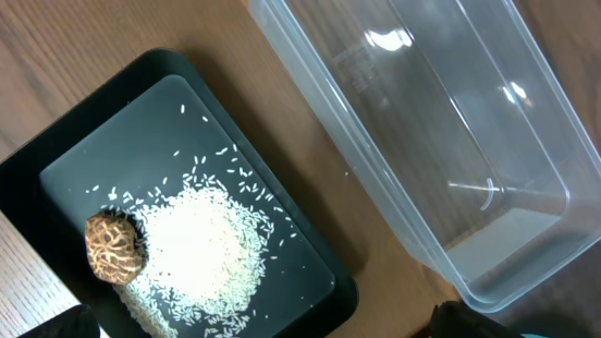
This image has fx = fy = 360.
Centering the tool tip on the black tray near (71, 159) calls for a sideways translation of 0.173 m left.
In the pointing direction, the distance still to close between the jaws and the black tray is 0.223 m.
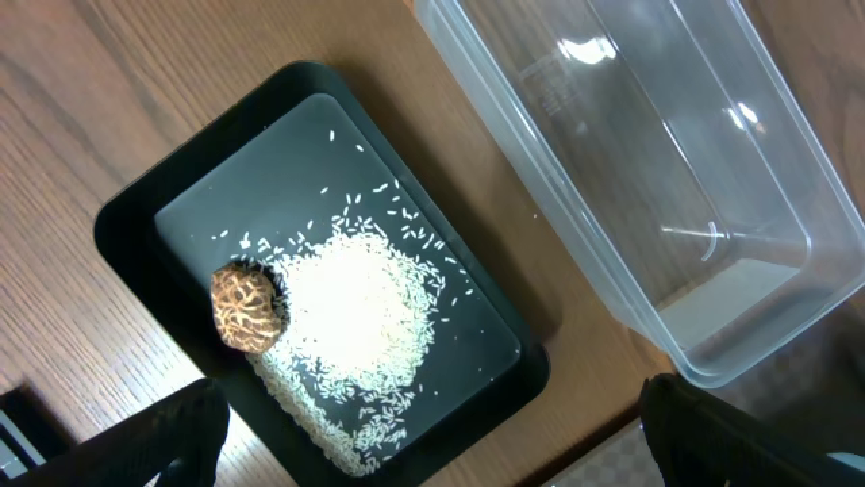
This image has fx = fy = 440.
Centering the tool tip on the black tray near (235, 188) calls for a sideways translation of 0.143 m left.
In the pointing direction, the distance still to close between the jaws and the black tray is 0.227 m.
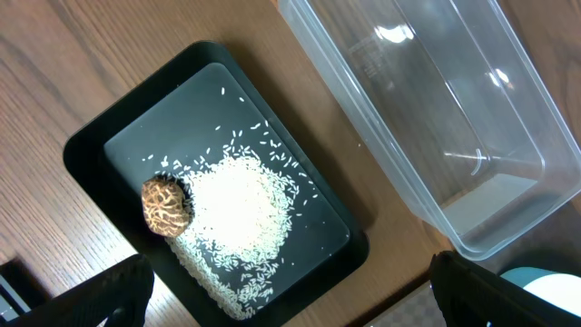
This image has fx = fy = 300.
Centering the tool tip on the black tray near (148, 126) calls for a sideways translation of 0.153 m left.
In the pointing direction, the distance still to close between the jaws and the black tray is 0.227 m.
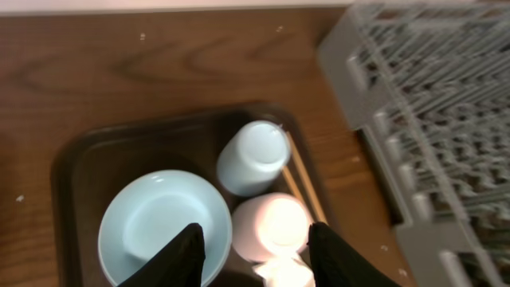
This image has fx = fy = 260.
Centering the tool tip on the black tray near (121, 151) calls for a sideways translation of 0.162 m left.
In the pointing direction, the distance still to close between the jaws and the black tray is 0.202 m.
